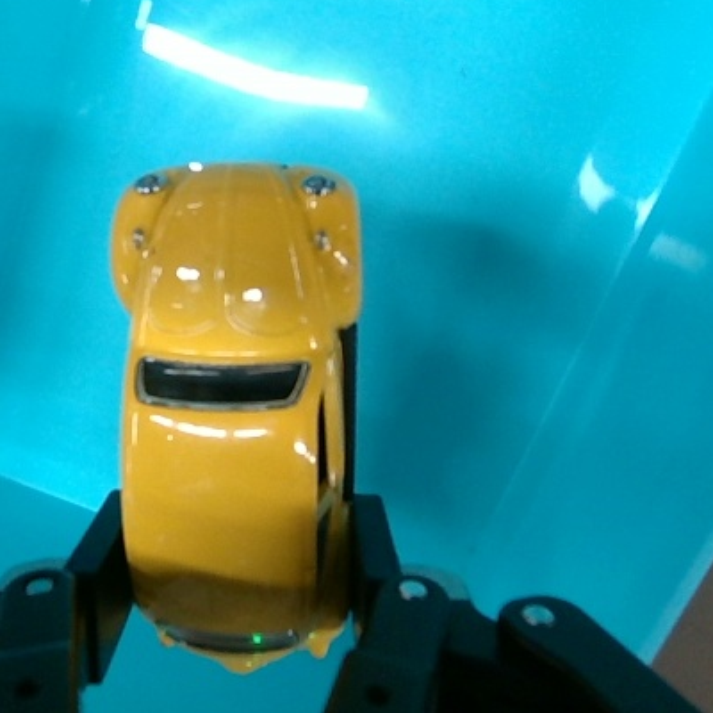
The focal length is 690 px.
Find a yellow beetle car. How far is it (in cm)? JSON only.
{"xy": [236, 259], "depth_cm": 12.1}
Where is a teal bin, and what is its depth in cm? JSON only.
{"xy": [573, 72], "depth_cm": 24.0}
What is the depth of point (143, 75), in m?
0.251
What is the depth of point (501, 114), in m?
0.246
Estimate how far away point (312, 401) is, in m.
0.119
